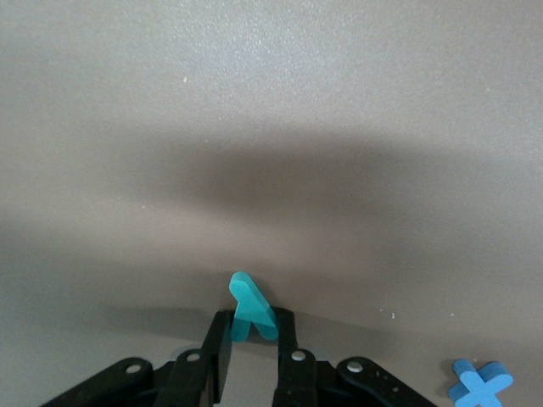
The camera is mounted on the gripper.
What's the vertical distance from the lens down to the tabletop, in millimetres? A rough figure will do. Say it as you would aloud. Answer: One hundred thirty-three millimetres.
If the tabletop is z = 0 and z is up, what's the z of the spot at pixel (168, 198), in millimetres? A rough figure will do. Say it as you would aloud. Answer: Zero millimetres.
